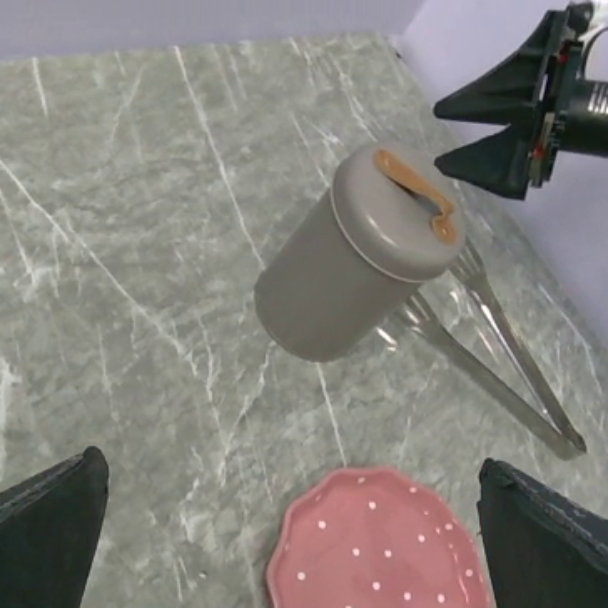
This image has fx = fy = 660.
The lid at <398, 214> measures one hundred three millimetres across.
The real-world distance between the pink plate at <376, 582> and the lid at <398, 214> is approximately two hundred seventy-five millimetres.
